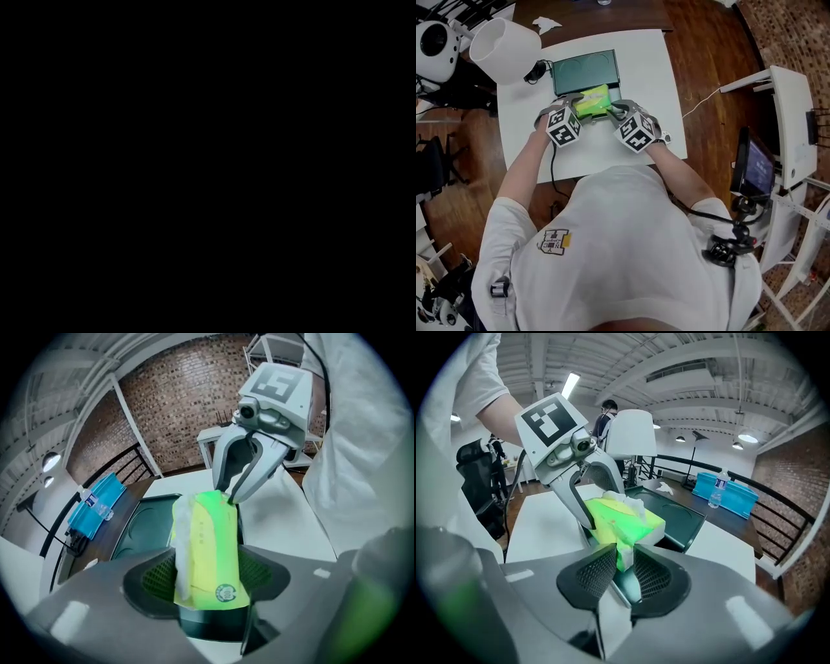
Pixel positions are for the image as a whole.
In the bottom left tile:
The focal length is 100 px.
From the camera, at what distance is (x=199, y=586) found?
0.213ft

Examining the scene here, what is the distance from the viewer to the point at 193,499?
0.11 m

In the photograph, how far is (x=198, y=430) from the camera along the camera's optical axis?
61.83 inches

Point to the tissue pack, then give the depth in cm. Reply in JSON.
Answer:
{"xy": [207, 547], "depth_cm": 8.1}

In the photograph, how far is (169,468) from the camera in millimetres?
2199

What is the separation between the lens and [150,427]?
4.927 ft

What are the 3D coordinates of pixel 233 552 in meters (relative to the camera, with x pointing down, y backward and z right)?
(0.049, -0.079, 0.024)

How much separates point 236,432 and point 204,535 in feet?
0.48

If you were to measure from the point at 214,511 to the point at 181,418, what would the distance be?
6.481ft

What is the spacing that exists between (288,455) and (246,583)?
173mm

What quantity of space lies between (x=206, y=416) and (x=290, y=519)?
6.165 ft

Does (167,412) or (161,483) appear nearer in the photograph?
(161,483)

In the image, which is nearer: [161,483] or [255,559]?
[255,559]

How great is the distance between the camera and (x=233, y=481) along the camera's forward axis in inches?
12.78

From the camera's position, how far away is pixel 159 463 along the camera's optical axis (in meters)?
2.12

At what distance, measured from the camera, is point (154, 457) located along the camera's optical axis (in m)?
1.99

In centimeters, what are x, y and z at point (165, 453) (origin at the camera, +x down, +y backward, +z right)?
(-96.9, -191.1, -88.9)

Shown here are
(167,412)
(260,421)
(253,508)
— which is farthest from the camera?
(167,412)
